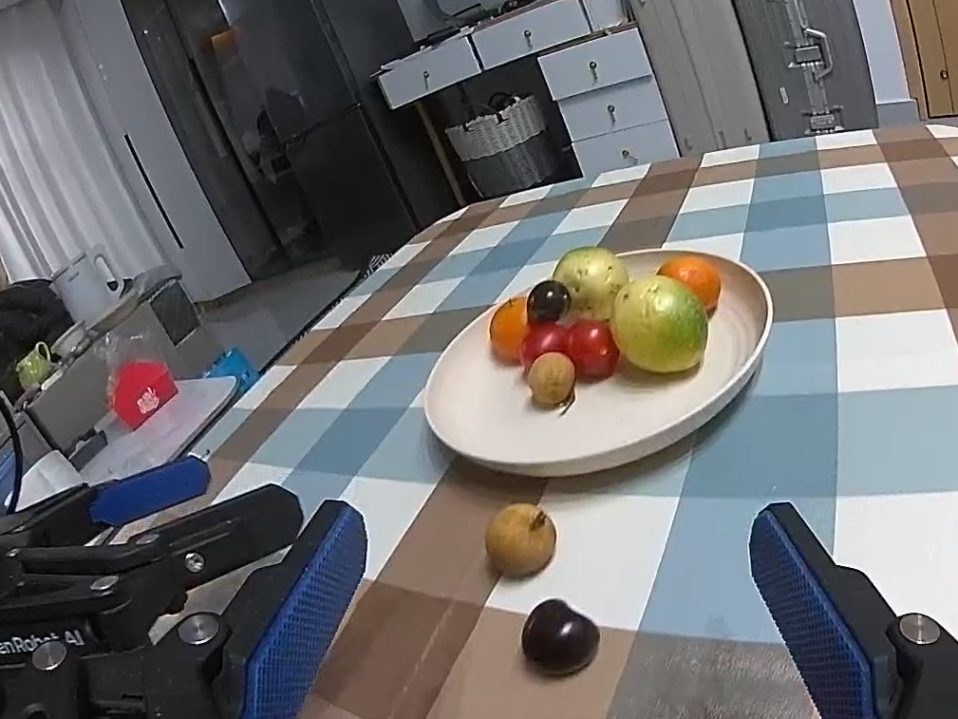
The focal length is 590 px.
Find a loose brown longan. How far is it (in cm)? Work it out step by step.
Location: (519, 538)
Endpoints: (484, 541), (556, 541)
Span in pixels = 556 − 484 = 72 px
True span ≈ 2.9 cm
Depth = focal length × true span ÷ span in pixels = 590 × 2.9 ÷ 72 = 23.8 cm
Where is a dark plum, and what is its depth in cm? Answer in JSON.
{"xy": [560, 637], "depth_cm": 17.8}
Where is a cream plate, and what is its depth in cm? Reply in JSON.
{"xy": [522, 436], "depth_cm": 30.4}
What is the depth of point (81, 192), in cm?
245.4
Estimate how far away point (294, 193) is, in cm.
248.5
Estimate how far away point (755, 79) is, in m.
1.561
